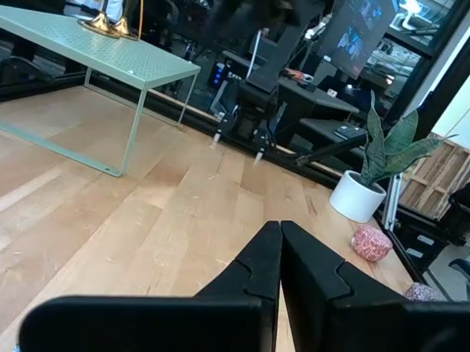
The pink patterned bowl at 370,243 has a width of 6 centimetres.
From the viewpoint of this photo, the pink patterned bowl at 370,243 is 52 centimetres away.
